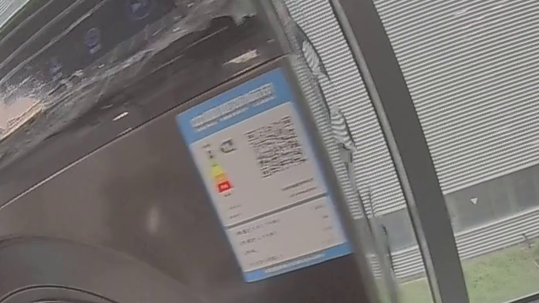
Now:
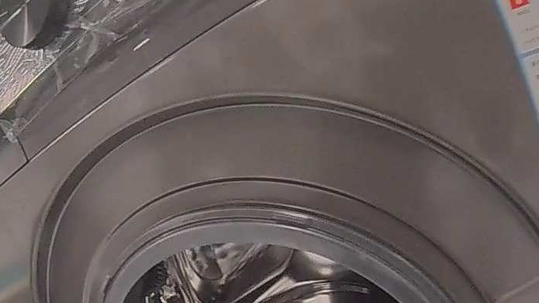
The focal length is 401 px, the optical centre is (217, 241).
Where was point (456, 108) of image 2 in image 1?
[187, 261]
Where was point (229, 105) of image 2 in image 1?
[48, 240]
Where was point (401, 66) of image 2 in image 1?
[147, 230]
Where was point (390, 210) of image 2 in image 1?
out of view
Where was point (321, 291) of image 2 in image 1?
out of view
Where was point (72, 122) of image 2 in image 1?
out of view
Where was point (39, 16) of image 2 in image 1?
out of view
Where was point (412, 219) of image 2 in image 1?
out of view
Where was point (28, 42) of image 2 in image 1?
out of view
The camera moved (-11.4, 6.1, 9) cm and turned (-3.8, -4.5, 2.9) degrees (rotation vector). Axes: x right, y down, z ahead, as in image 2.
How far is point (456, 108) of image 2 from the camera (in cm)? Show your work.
In image 1: (187, 261)
Lens distortion: too large to triangulate
Depth by eye ≈ 17.2 cm
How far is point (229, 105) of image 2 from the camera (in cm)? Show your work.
In image 1: (48, 240)
Lens distortion: too large to triangulate
Depth by eye ≈ 21.7 cm
